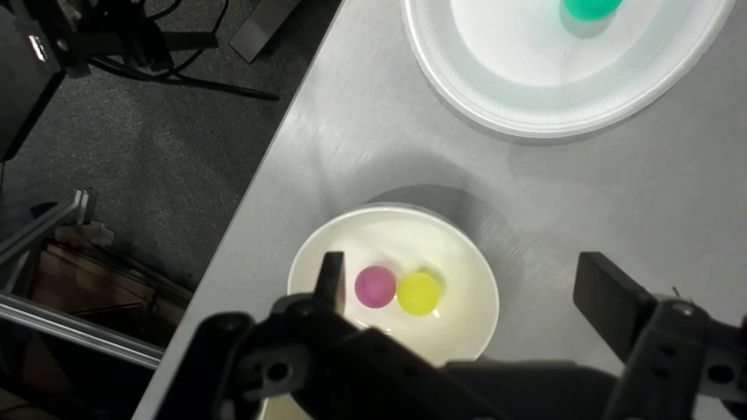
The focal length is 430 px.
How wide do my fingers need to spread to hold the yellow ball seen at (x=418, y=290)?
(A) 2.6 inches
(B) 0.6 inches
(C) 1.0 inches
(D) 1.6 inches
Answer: (D) 1.6 inches
